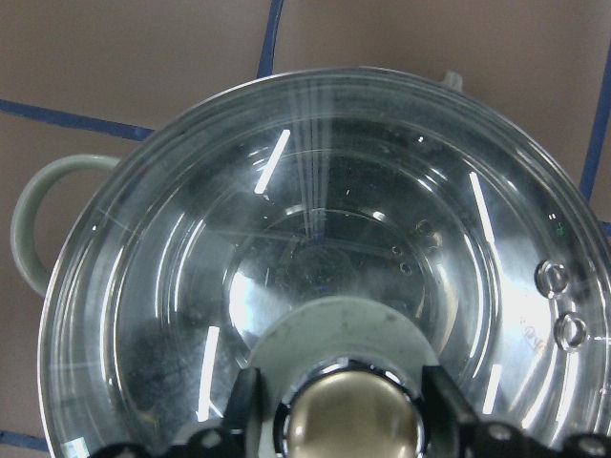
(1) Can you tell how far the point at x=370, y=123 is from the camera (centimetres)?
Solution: 19.4 cm
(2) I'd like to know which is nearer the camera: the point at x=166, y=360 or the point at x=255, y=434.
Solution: The point at x=255, y=434
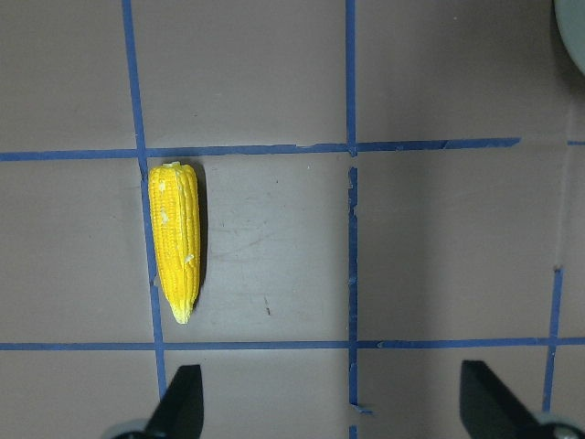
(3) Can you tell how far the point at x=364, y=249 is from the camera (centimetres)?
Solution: 49.7 cm
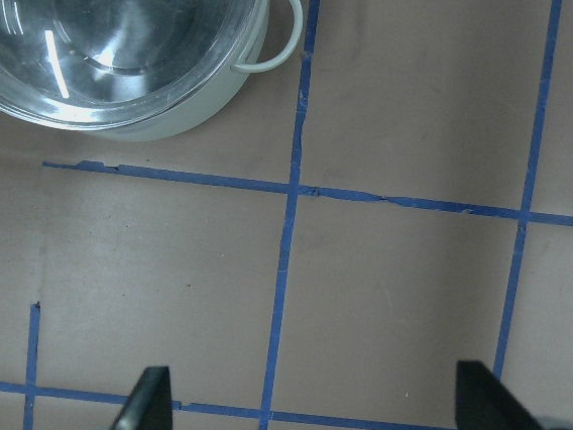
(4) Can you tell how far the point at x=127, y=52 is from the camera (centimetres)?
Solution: 40.6 cm
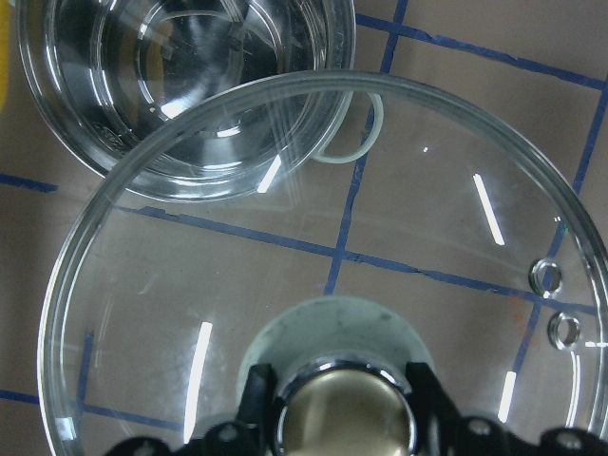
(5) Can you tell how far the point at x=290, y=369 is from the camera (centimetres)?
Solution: 14.3 cm
